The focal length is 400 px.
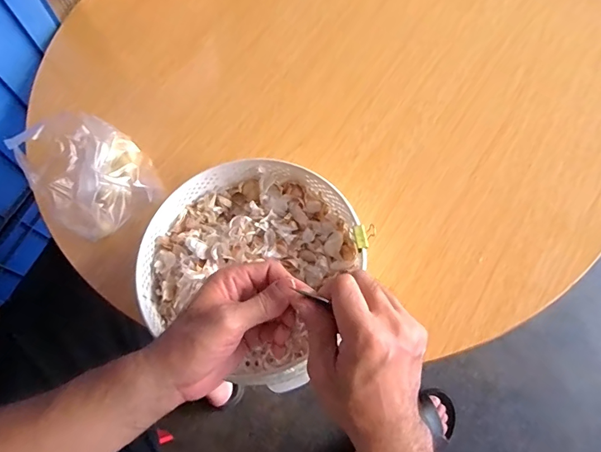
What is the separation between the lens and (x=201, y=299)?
0.999 feet

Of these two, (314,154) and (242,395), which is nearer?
(314,154)

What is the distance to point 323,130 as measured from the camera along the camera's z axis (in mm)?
549

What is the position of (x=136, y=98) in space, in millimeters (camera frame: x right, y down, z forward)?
(-246, -191, 599)

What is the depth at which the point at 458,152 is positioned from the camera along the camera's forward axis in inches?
20.39

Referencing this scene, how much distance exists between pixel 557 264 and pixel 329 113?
338mm

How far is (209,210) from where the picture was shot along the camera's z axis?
477mm

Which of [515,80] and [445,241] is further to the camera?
[515,80]

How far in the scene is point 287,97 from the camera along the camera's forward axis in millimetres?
577

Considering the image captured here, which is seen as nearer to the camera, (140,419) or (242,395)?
(140,419)

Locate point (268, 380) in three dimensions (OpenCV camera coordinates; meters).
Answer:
(-0.033, 0.161, 0.418)

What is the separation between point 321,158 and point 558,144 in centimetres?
30.6

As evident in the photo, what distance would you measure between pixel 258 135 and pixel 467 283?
327mm

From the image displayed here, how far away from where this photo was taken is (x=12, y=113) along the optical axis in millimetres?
663

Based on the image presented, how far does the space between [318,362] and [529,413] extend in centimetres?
79.7

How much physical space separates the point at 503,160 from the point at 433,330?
0.792ft

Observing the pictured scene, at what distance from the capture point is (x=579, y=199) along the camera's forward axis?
48.1 cm

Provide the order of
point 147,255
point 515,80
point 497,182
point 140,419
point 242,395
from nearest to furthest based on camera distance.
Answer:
1. point 140,419
2. point 147,255
3. point 497,182
4. point 515,80
5. point 242,395

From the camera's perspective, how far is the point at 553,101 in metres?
0.552

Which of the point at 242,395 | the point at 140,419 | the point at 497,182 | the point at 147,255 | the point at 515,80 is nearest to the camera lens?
the point at 140,419

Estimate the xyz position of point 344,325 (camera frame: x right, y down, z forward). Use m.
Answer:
(0.030, 0.068, 0.273)

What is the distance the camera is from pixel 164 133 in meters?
0.566

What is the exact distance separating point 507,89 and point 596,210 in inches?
7.85
